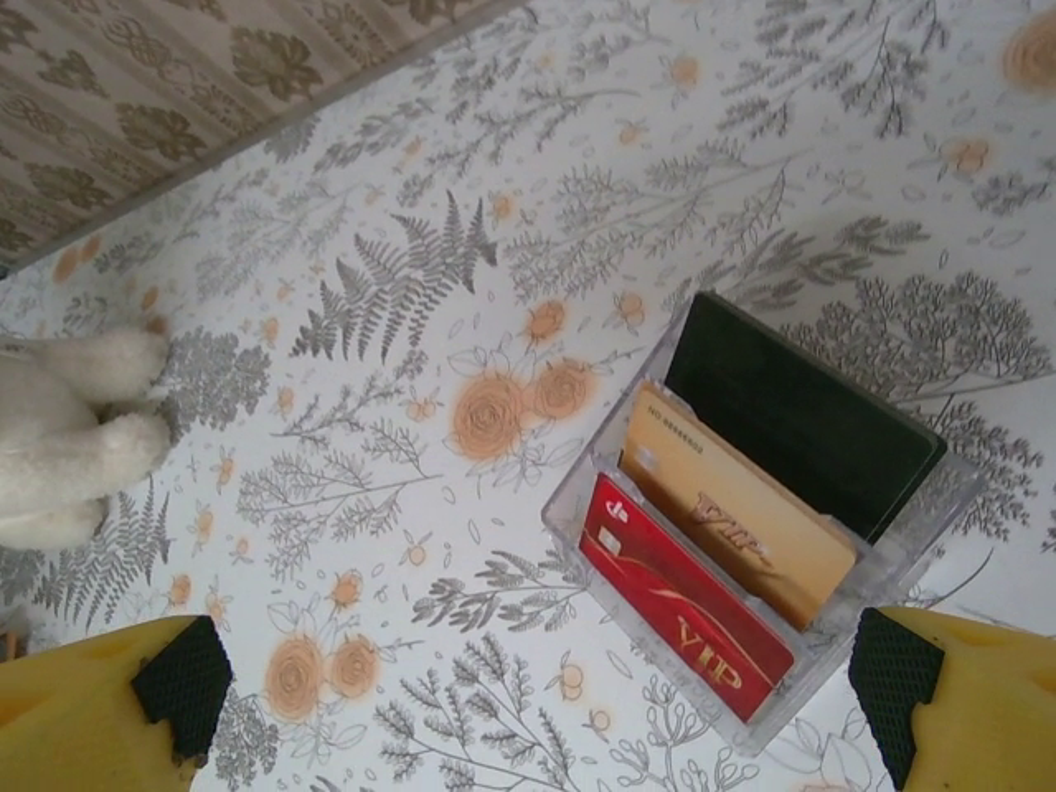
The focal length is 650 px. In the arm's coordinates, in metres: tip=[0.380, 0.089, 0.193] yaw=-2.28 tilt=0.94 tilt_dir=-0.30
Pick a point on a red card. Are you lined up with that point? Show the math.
Red card: pixel (677, 619)
Spot straight below the gripper: (744, 649)
Offset right in the picture ≈ -0.025 m
Offset up in the picture ≈ 0.011 m
Picture right, in the arm's axes = (cos(yaw), sin(yaw)) = (cos(-2.28), sin(-2.28)) = (-0.651, -0.759)
Picture up, in the arm's axes = (-sin(yaw), cos(yaw)) = (0.759, -0.651)
Move = offset right · picture right + offset up · picture up = -0.025 · (-0.651, -0.759) + 0.011 · (0.759, -0.651) = (0.025, 0.012) m
Goal = tip + move = (0.380, 0.089) + (0.025, 0.012) = (0.405, 0.101) m
Distance to move = √(0.025² + 0.012²) = 0.028 m
Lined up (within 0.02 m)? 0.028 ≥ 0.02, so no
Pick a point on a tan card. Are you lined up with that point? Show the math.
Tan card: pixel (743, 528)
Spot straight below the gripper: (744, 649)
Offset right in the picture ≈ 0.006 m
Offset up in the picture ≈ 0.037 m
Picture right, in the arm's axes = (cos(yaw), sin(yaw)) = (cos(-2.28), sin(-2.28)) = (-0.651, -0.759)
Picture up, in the arm's axes = (-sin(yaw), cos(yaw)) = (0.759, -0.651)
Move = offset right · picture right + offset up · picture up = 0.006 · (-0.651, -0.759) + 0.037 · (0.759, -0.651) = (0.024, -0.029) m
Goal = tip + move = (0.380, 0.089) + (0.024, -0.029) = (0.404, 0.060) m
Distance to move = √(0.024² + (-0.029)²) = 0.038 m
Lined up (within 0.02 m)? 0.038 ≥ 0.02, so no
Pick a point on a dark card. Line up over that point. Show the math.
Dark card: pixel (810, 433)
Spot straight below the gripper: (744, 649)
Offset right in the picture ≈ 0.033 m
Offset up in the picture ≈ 0.061 m
Picture right, in the arm's axes = (cos(yaw), sin(yaw)) = (cos(-2.28), sin(-2.28)) = (-0.651, -0.759)
Picture up, in the arm's axes = (-sin(yaw), cos(yaw)) = (0.759, -0.651)
Move = offset right · picture right + offset up · picture up = 0.033 · (-0.651, -0.759) + 0.061 · (0.759, -0.651) = (0.025, -0.065) m
Goal = tip + move = (0.380, 0.089) + (0.025, -0.065) = (0.405, 0.024) m
Distance to move = √(0.025² + (-0.065)²) = 0.070 m
Lined up before moving (within 0.02 m)? 0.070 ≥ 0.02, so no
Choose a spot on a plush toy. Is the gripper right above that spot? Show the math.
Plush toy: pixel (68, 446)
Spot straight below the gripper: (744, 649)
Offset right in the picture ≈ -0.399 m
Offset up in the picture ≈ 0.129 m
Picture right, in the arm's axes = (cos(yaw), sin(yaw)) = (cos(-2.28), sin(-2.28)) = (-0.651, -0.759)
Picture up, in the arm's axes = (-sin(yaw), cos(yaw)) = (0.759, -0.651)
Move = offset right · picture right + offset up · picture up = -0.399 · (-0.651, -0.759) + 0.129 · (0.759, -0.651) = (0.358, 0.219) m
Goal = tip + move = (0.380, 0.089) + (0.358, 0.219) = (0.738, 0.308) m
Distance to move = √(0.358² + 0.219²) = 0.420 m
Lined up (within 0.02 m)? 0.420 ≥ 0.02, so no
